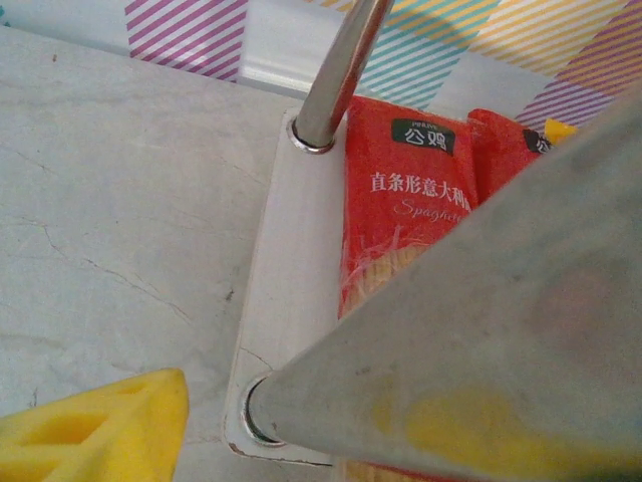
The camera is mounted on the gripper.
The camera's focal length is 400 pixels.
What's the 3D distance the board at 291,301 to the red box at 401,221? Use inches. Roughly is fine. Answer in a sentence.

The board at 291,301 and the red box at 401,221 are 3 in apart.

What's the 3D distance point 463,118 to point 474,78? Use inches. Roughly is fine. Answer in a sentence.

Point 463,118 and point 474,78 are 2 in apart.

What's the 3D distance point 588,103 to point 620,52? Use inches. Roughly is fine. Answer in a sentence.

Point 588,103 and point 620,52 are 2 in apart.

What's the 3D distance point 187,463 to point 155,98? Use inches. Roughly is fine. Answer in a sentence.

Point 187,463 and point 155,98 are 10 in apart.

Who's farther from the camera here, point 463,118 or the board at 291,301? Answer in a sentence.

Given point 463,118 and the board at 291,301, the farther one from the lens is point 463,118.

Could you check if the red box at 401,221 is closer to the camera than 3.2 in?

no

